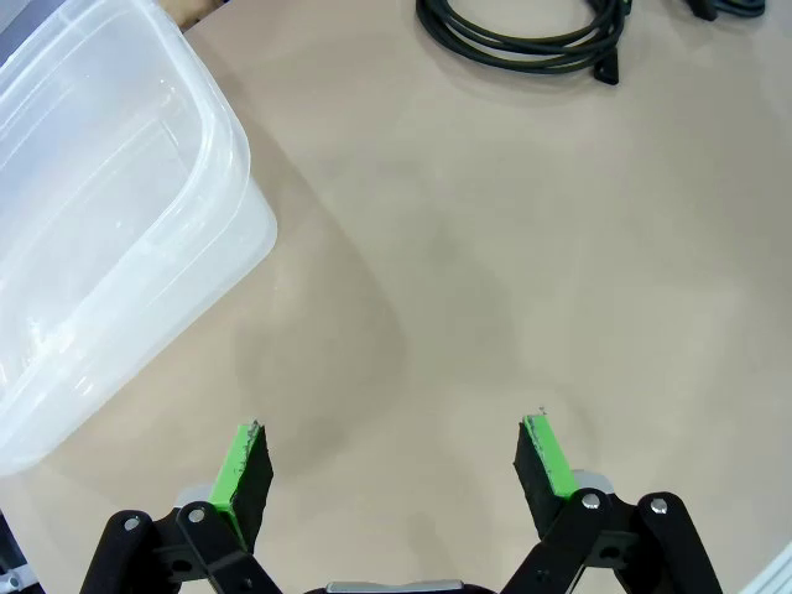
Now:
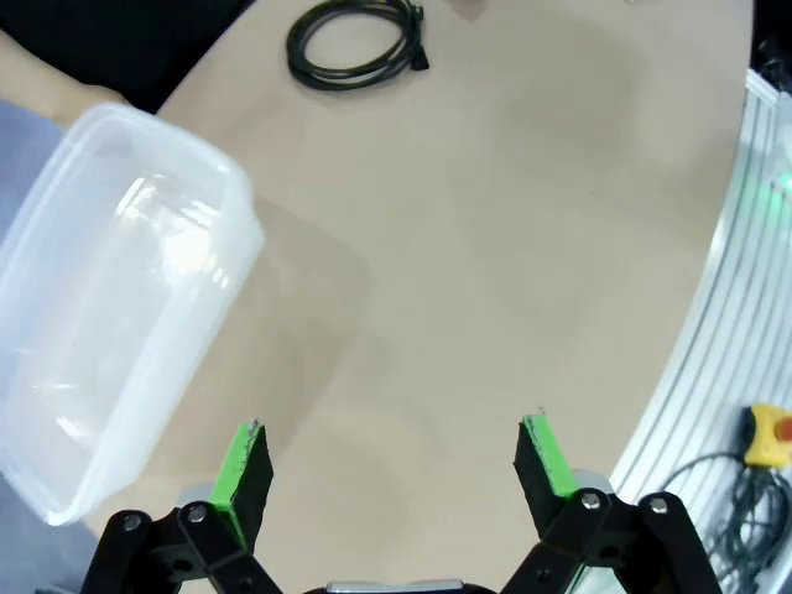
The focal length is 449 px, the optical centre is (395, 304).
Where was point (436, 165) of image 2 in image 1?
[575, 237]
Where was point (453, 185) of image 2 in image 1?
[587, 280]
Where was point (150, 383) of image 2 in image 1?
[29, 416]
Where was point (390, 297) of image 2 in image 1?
[421, 413]
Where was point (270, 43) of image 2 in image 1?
out of view
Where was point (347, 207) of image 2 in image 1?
[416, 246]
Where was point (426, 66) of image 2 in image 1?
[614, 80]
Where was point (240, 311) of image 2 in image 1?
[209, 331]
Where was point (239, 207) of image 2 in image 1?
[209, 213]
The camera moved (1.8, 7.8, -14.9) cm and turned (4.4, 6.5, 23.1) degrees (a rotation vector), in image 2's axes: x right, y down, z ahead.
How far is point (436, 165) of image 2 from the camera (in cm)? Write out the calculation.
In image 1: (575, 237)
Lens distortion: too large to triangulate
Depth by eye ≈ 40.3 cm
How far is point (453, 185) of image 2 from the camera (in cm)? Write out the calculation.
In image 1: (587, 280)
Lens distortion: too large to triangulate
Depth by eye ≈ 39.9 cm
